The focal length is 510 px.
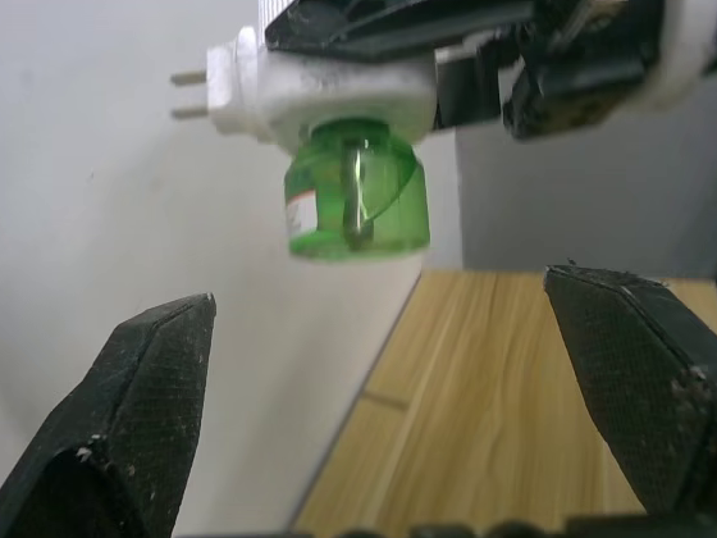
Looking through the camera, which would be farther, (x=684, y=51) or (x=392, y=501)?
(x=392, y=501)

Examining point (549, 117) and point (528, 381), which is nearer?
point (549, 117)

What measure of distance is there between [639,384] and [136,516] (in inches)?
2.84

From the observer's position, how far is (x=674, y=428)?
6.7cm

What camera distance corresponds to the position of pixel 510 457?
0.37 metres

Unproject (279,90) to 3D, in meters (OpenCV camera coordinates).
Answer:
(-0.019, -0.043, 0.122)

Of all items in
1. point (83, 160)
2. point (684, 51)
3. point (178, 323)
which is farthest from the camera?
point (83, 160)

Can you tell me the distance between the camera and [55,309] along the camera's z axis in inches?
6.94

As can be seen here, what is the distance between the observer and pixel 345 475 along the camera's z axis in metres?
0.39

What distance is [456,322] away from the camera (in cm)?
51.7

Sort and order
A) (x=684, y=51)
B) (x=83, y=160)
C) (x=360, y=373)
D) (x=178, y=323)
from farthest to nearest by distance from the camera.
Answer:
(x=360, y=373) > (x=83, y=160) > (x=684, y=51) > (x=178, y=323)

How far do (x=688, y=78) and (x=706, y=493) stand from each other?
10.5cm

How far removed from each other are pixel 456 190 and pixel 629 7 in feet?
1.90

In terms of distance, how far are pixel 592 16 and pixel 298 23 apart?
65 millimetres

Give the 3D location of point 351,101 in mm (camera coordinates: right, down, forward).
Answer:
(-2, -40, 119)

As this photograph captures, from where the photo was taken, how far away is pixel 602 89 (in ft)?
0.41

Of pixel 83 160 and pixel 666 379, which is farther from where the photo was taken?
pixel 83 160

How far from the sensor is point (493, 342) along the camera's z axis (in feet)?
1.57

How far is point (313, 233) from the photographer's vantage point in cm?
13.3

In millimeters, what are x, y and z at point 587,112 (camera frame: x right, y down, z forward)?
(62, -43, 139)

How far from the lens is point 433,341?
1.643ft

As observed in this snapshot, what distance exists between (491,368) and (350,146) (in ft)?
1.20

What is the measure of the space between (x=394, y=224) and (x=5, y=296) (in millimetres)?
129
